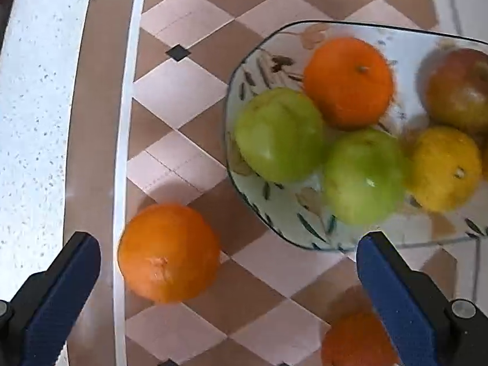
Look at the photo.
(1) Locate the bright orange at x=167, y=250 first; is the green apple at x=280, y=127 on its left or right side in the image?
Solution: right
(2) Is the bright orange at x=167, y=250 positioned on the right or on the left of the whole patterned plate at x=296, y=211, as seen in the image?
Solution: left
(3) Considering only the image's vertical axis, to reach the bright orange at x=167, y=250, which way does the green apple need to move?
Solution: down
